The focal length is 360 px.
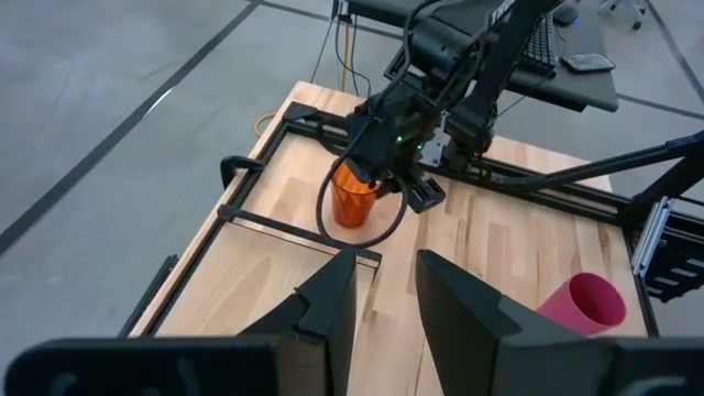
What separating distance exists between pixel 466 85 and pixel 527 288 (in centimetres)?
40.1

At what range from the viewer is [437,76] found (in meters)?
0.393

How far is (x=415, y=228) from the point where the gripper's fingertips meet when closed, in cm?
59.5

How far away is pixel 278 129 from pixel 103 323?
106.4 centimetres

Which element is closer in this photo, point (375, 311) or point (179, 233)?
point (375, 311)

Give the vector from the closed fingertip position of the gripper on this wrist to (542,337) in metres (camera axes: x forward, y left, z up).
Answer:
(-0.052, -0.020, -0.003)

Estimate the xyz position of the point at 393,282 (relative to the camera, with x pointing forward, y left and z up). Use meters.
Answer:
(0.618, -0.066, -0.140)

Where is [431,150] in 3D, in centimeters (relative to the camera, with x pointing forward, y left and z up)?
(74.3, -16.0, 10.7)

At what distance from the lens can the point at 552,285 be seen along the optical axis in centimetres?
64.3

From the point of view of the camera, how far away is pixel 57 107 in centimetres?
190.0

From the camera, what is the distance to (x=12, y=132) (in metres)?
1.756

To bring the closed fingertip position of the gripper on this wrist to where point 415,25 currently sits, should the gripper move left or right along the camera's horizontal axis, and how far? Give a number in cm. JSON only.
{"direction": "right", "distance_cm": 5.8}

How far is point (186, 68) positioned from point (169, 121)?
511 millimetres

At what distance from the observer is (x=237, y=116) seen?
2019 mm

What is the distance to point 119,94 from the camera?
6.639 ft

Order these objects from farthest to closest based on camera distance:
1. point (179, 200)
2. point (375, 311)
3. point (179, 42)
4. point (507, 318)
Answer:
point (179, 42), point (179, 200), point (375, 311), point (507, 318)

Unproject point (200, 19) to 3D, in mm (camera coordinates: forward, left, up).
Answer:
(2635, 1151, 1361)

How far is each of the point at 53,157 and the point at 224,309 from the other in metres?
1.826

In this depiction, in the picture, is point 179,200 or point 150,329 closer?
point 150,329

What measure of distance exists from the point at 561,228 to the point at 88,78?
253.4 centimetres

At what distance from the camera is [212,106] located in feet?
6.725

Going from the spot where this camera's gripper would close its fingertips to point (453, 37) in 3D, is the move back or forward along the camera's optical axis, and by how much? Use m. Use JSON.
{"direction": "forward", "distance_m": 0.278}

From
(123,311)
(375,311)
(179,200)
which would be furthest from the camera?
(179,200)

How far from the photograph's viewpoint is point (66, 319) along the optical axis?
1.264m

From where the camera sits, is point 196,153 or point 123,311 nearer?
point 123,311

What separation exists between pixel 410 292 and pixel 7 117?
7.579 feet

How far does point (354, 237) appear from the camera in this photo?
2.181 feet
